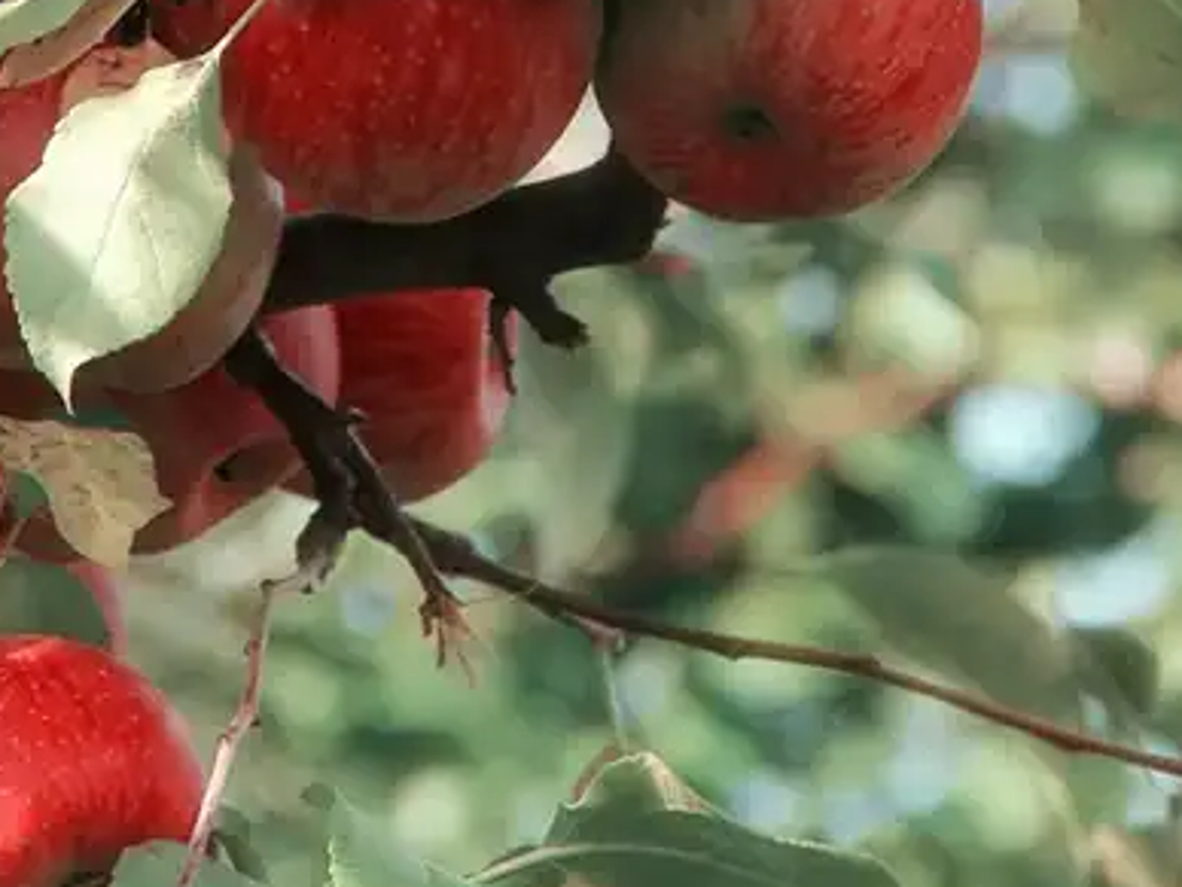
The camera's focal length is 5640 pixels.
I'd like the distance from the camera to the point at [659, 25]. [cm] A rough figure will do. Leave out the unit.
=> 104
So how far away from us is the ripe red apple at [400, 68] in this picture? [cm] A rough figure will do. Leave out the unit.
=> 102
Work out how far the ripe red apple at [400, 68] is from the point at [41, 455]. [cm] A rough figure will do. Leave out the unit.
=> 12
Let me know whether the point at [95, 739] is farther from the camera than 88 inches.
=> no
